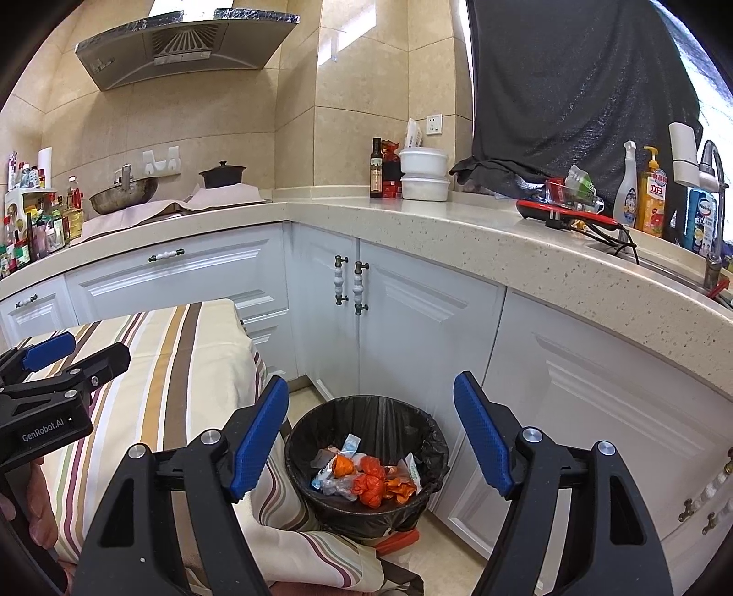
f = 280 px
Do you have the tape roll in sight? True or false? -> false
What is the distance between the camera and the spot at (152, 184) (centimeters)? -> Estimated at 73.6 cm.
